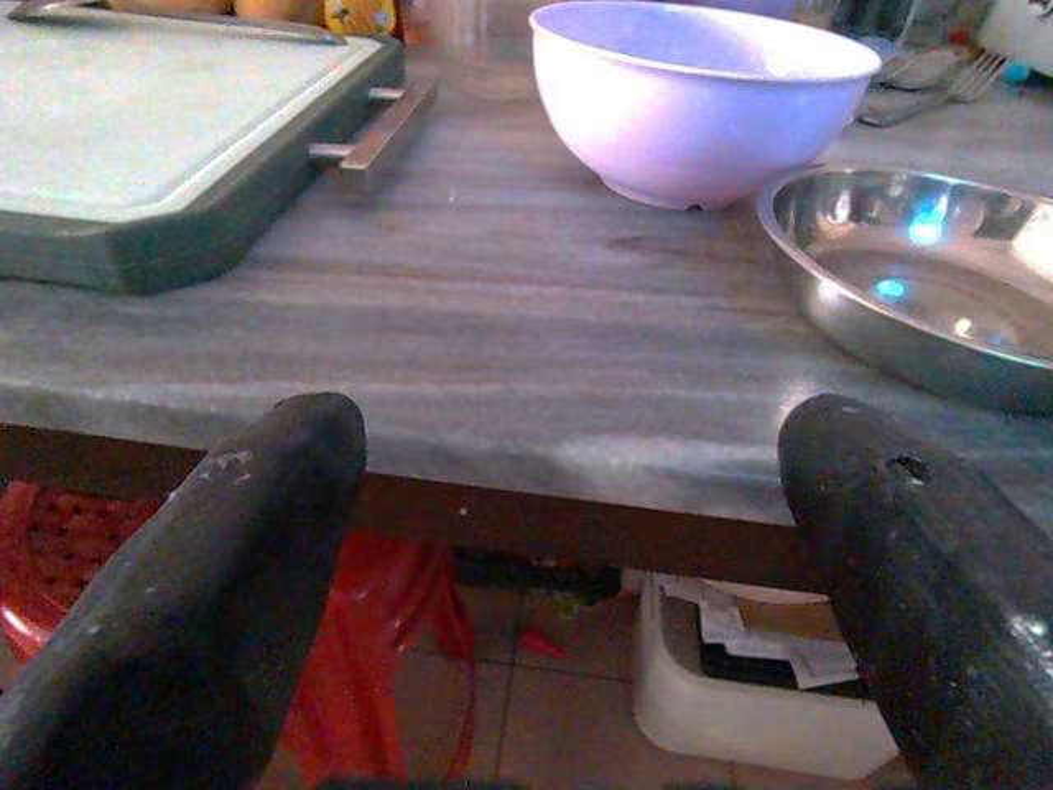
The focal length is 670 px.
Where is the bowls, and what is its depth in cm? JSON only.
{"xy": [709, 97], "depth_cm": 22.5}
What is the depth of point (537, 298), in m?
0.22
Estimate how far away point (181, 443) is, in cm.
17.8
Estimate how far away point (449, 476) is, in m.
0.18
